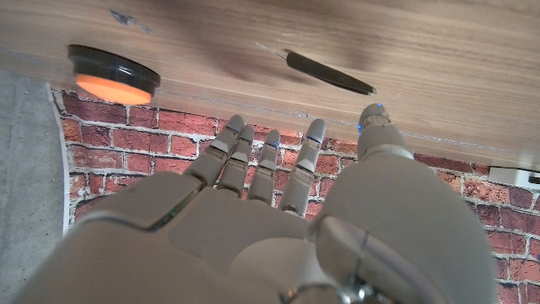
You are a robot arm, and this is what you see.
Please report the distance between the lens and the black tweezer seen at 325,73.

~145 millimeters.

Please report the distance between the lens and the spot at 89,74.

~199 millimeters.

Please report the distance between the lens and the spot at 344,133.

~469 millimeters.

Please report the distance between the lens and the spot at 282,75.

~178 millimeters.

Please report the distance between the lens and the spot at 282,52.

~138 millimeters.

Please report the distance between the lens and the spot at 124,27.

~142 millimeters.

